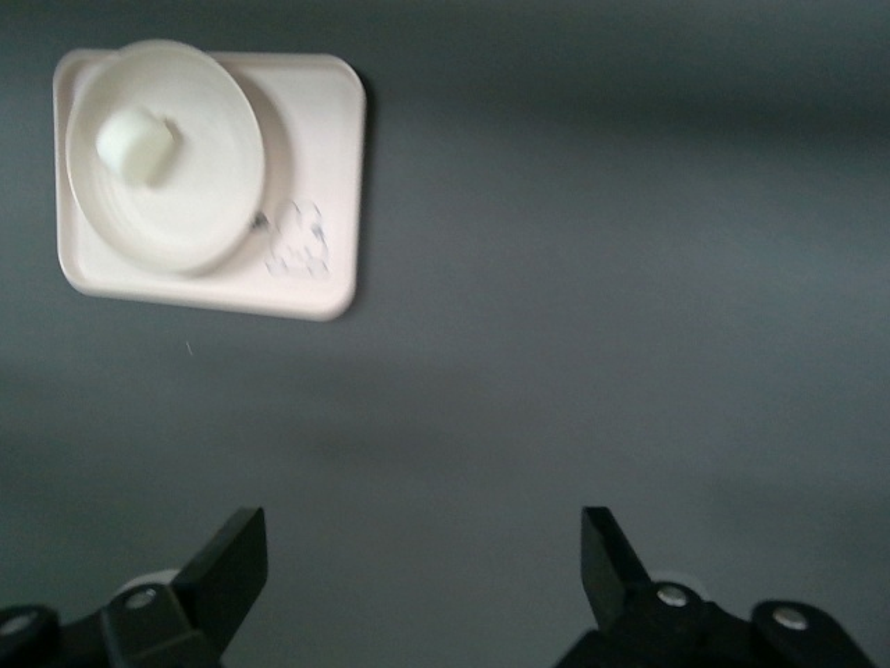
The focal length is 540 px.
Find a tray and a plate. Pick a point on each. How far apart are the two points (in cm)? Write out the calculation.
Tray: pixel (292, 270), depth ≈ 49.3 cm
Plate: pixel (181, 223), depth ≈ 50.6 cm
Gap in the image plane ≈ 12.0 cm
Depth gap = 50.6 − 49.3 = 1.3 cm
Straight-line distance = √(gap in the image plane² + depth gap²) = √(12.0² + 1.3²) = 12.1 cm
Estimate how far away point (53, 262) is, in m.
0.539
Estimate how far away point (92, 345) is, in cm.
54.5
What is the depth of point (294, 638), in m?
0.550
